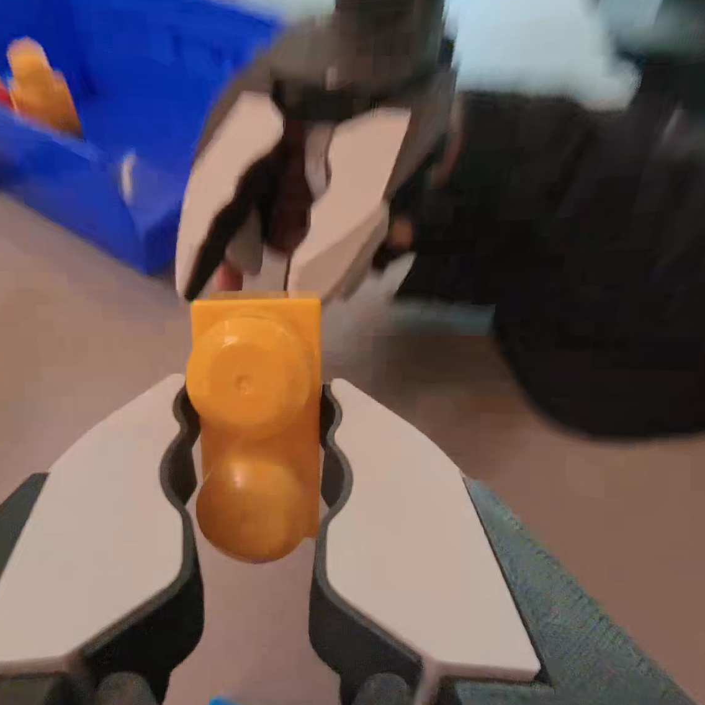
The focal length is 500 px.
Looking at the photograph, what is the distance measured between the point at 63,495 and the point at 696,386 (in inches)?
13.57

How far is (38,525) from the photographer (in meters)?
0.070

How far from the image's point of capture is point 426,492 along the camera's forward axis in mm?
91

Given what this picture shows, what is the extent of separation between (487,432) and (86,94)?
1.761 feet

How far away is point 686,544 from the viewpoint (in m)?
0.285

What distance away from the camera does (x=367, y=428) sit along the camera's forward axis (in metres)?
0.107

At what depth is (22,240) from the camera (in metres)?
0.386

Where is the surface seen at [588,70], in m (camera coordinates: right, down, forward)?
(0.231, -0.282, 0.614)

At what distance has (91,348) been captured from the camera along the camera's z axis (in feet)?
1.063

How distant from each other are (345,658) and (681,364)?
1.029 feet

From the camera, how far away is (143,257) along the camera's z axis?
0.348m

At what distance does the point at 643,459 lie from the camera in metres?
0.316

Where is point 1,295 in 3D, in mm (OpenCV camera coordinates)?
(-266, -44, 346)

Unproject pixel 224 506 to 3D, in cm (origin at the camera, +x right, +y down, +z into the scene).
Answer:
(-2.9, 3.5, 10.7)

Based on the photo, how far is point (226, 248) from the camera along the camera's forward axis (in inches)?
8.06
